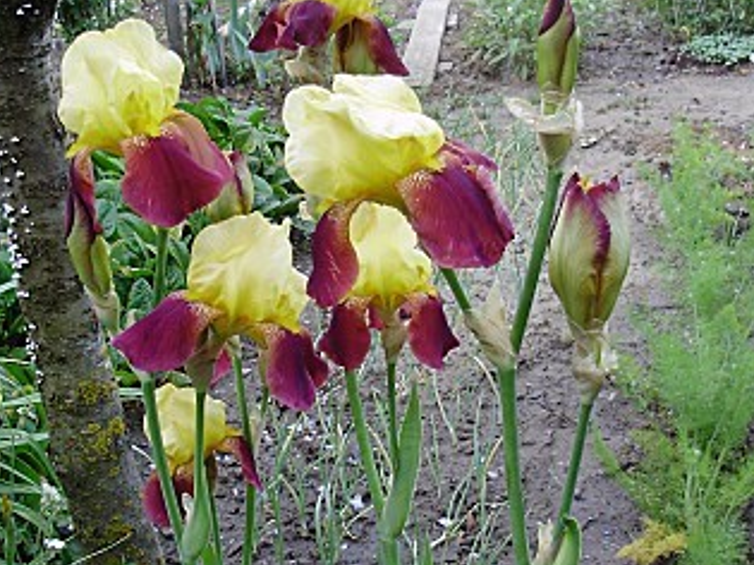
Please tell me the depth of the yellow and maroon iris at (388, 173) as seen from the camera. Measure in cm. Return JSON. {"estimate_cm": 118}
Depth estimate for pixel (77, 82), please. Measure in cm. Return JSON. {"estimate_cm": 123}
Can you measure the yellow and maroon iris at (388, 173) to pixel (77, 82) (cm)? Return JSON. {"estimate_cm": 21}
How far does the camera sit from pixel (274, 305) (cm)? Return JSON. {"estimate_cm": 124}
How far does the camera sit from pixel (566, 276) (cm)? Return JSON. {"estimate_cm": 117}
Estimate the distance that separates pixel (274, 305) and pixel (89, 84). Measure in cm. Return JSON. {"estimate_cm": 18}
Pixel (89, 84) — depth (cm)? Return JSON. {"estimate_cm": 123}
